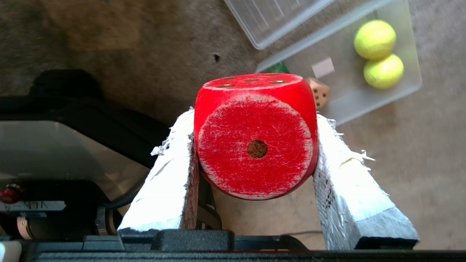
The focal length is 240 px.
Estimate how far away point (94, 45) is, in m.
0.471
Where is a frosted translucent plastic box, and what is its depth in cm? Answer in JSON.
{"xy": [322, 57], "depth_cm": 47.6}
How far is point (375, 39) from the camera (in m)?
0.404
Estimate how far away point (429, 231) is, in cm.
75.9
